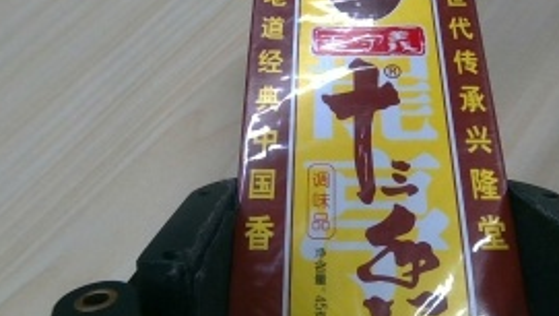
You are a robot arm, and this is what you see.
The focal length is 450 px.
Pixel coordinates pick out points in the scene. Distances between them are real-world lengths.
distance from the spot at pixel column 397, row 135 to the spot at pixel column 506, row 298	35 millimetres.
camera distance difference the spot at pixel column 229, row 44 vs the spot at pixel column 506, row 298	134 millimetres.
viewer distance to the spot at pixel column 75, row 242	171 millimetres.
measured depth of the spot at pixel column 83, row 191	182 millimetres.
the spot at pixel column 498, row 65 camera distance	170 millimetres.
depth margin the spot at pixel column 155, row 143 over the spot at pixel column 397, row 135	101 millimetres.
